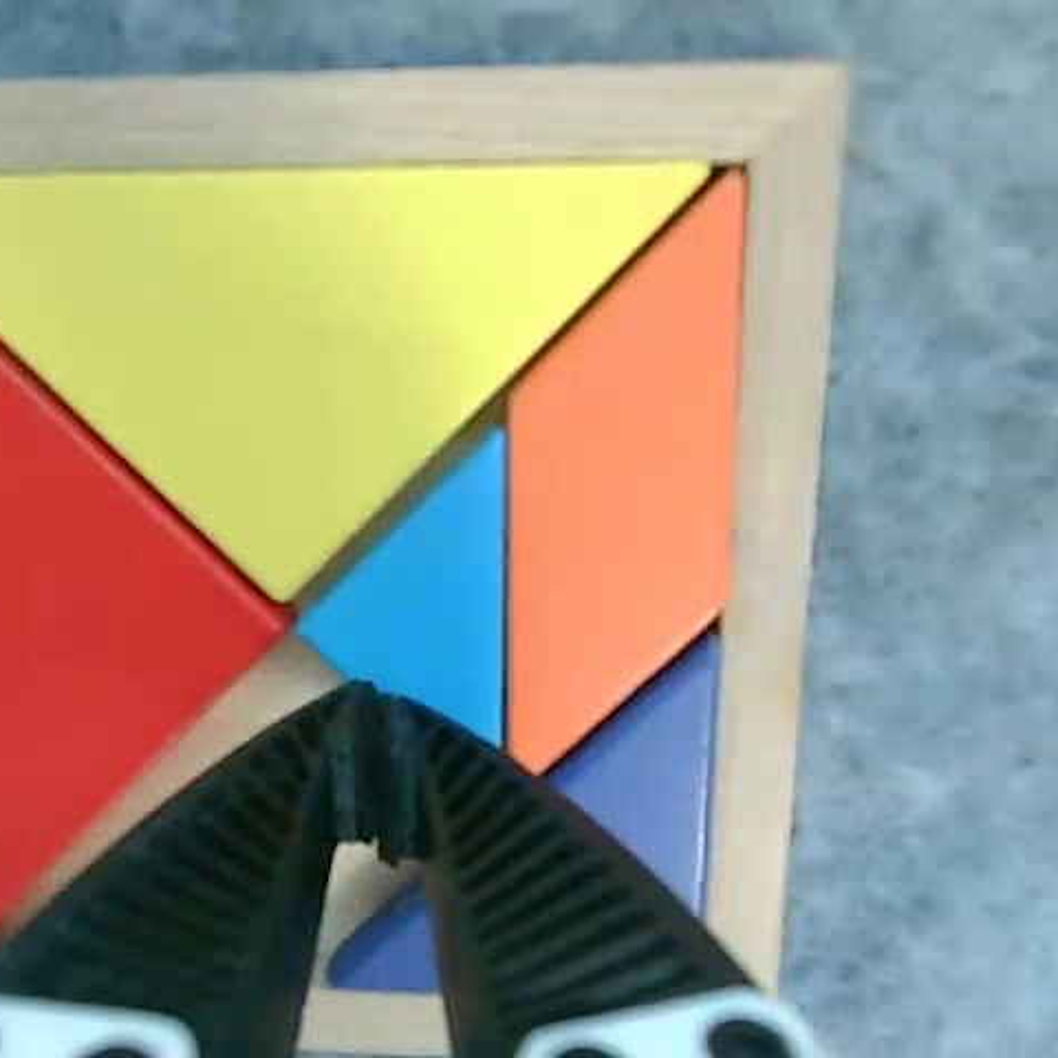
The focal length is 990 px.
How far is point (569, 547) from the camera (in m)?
0.117
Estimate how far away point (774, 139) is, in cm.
10.7
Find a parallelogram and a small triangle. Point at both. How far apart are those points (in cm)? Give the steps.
Parallelogram: at (624, 463), depth ≈ 11.5 cm
Small triangle: at (430, 598), depth ≈ 11.8 cm
Gap in the image plane ≈ 2.7 cm
Depth gap = 11.8 - 11.5 = 0.3 cm
Straight-line distance = √(gap in the image plane² + depth gap²) = √(2.7² + 0.3²) = 2.7 cm
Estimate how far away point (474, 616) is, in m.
0.118
